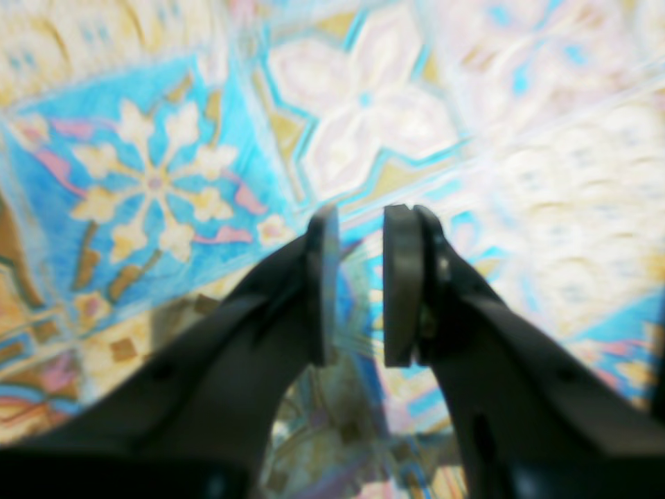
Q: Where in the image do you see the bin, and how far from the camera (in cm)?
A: I can't spot any bin.
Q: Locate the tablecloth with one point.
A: (152,160)
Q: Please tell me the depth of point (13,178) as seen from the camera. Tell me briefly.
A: The depth of point (13,178) is 15.7 cm.
